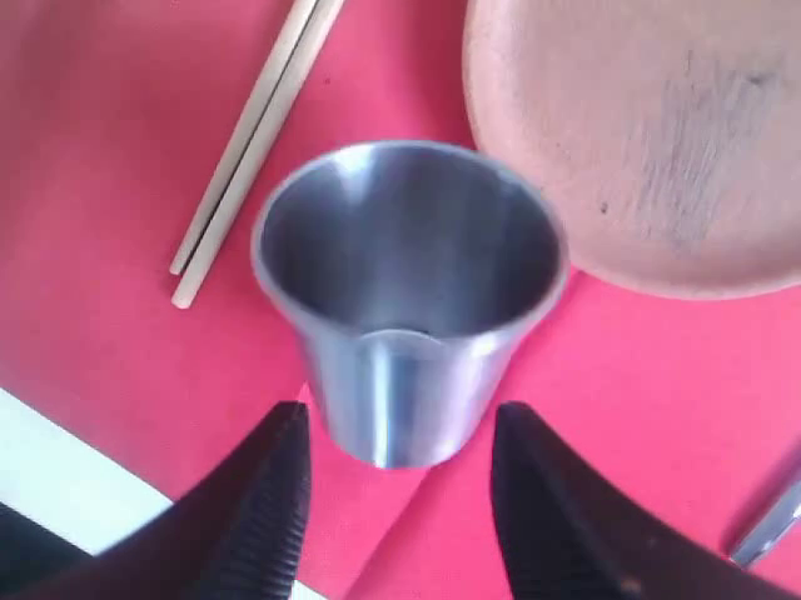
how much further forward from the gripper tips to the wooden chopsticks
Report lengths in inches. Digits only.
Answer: 4.7
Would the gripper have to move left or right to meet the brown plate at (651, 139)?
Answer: right
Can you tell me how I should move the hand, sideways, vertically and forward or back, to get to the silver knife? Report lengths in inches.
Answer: right 5.3, down 3.7 and forward 3.1
